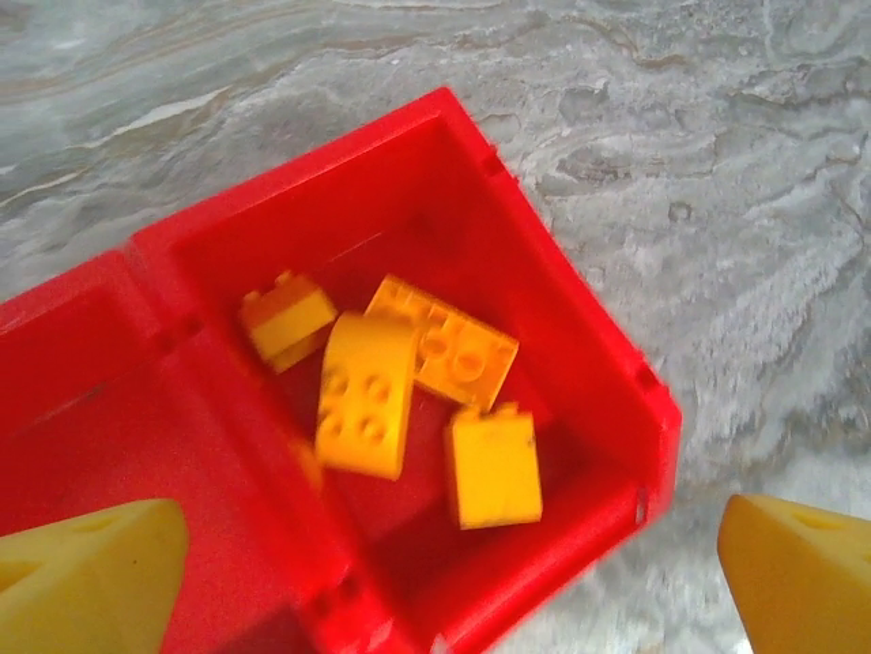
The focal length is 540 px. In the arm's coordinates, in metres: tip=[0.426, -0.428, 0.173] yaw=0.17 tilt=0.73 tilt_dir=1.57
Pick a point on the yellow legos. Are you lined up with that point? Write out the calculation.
Yellow legos: pixel (396, 395)
Where the gripper would land if lowered vertically: (399, 499)
Offset right in the image ≈ -0.004 m
Offset up in the image ≈ 0.037 m
Image right, in the arm's axes = (cos(yaw), sin(yaw)) = (cos(0.17), sin(0.17)) = (0.986, 0.169)
Image up, in the arm's axes = (-sin(yaw), cos(yaw)) = (-0.169, 0.986)
Move = offset right × image right + offset up × image up = -0.004 × (0.986, 0.169) + 0.037 × (-0.169, 0.986) = (-0.010, 0.036) m
Goal = tip + move = (0.426, -0.428) + (-0.010, 0.036) = (0.416, -0.392) m
Length of the move = √((-0.010)² + 0.036²) = 0.037 m
Lined up (within 0.02 m)? 0.037 ≥ 0.02, so no
